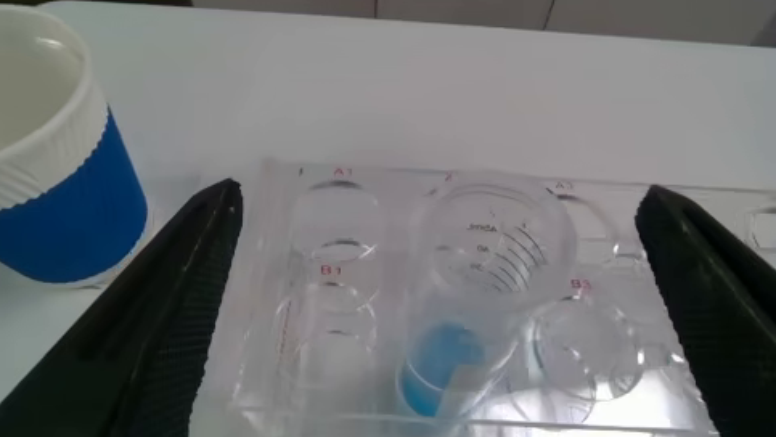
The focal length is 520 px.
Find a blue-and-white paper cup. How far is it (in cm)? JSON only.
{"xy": [8, 166], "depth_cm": 15.0}
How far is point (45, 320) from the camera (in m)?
0.215
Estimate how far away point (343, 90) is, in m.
0.291
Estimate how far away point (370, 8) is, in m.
1.216
